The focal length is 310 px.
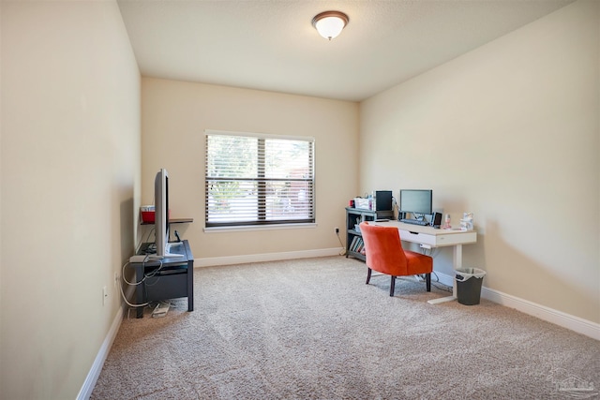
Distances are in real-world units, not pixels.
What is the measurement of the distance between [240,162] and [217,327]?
8.95 ft

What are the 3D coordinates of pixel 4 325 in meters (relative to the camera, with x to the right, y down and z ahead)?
(-0.92, 0.39, 0.97)

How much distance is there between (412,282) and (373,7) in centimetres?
302

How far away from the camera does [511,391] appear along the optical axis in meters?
1.78

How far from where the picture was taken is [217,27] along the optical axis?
2930mm

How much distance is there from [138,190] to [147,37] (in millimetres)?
1737

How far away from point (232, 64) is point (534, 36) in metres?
3.12

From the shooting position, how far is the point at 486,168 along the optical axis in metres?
3.29

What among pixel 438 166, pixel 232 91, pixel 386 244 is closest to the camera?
pixel 386 244

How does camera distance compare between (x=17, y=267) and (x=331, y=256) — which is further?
(x=331, y=256)

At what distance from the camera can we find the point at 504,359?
6.92 feet

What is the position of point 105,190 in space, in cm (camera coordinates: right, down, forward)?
(-136, -7, 217)

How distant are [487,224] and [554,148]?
95 centimetres

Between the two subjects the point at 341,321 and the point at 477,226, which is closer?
the point at 341,321

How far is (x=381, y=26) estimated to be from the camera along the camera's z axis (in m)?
2.92

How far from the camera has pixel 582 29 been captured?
2523 mm

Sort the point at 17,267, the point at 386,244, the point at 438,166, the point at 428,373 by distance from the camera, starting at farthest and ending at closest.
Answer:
1. the point at 438,166
2. the point at 386,244
3. the point at 428,373
4. the point at 17,267

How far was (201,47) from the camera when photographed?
11.0ft

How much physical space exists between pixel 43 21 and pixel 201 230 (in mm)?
3505

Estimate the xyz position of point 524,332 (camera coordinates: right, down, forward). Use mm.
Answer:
(1824, 1074, 2525)

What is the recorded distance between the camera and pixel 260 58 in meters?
3.62

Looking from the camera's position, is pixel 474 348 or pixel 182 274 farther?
pixel 182 274

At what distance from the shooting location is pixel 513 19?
2.81m
